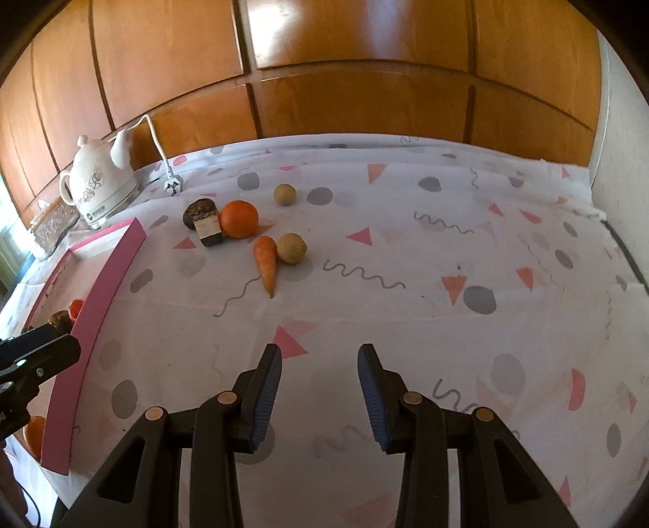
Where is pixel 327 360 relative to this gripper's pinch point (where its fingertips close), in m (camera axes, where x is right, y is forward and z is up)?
(0.004, 0.017, -0.010)

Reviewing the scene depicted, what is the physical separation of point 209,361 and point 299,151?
33.6 centimetres

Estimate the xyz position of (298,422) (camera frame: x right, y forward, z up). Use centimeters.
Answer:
(-1.1, 12.1, -7.6)

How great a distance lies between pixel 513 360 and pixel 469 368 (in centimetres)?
3.9

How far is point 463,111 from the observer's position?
1.006 ft

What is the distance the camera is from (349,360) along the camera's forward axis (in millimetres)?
146

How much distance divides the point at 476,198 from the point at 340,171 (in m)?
0.175

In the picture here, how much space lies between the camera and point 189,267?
0.214 m

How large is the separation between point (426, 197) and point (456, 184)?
0.177 ft

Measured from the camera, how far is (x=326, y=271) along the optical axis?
0.199 m

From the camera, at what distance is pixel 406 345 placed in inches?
5.86

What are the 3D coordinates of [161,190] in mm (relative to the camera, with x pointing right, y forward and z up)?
(-286, 366, 168)

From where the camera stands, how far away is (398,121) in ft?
1.149

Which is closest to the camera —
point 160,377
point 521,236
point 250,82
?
point 160,377

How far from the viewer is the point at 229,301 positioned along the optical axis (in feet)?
0.602

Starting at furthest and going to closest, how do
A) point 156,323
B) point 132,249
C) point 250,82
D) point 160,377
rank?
point 250,82, point 132,249, point 156,323, point 160,377

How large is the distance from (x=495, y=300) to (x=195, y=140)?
21.59 inches

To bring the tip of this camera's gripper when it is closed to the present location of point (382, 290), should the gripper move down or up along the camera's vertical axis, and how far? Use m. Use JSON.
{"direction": "up", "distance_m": 0.031}

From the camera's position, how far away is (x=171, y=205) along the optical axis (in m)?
0.288

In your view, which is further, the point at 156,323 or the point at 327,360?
the point at 156,323

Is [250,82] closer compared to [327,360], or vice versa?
[327,360]

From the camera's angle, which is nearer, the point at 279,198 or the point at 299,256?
the point at 299,256

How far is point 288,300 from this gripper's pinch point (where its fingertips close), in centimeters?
6.2

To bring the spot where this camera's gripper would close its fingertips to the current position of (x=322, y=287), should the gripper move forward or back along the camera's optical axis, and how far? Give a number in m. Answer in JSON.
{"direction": "forward", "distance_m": 0.059}

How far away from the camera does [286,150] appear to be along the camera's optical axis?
0.363m

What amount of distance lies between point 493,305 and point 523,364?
5.4cm

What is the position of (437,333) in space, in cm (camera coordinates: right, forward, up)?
(7.9, 15.2, -3.3)
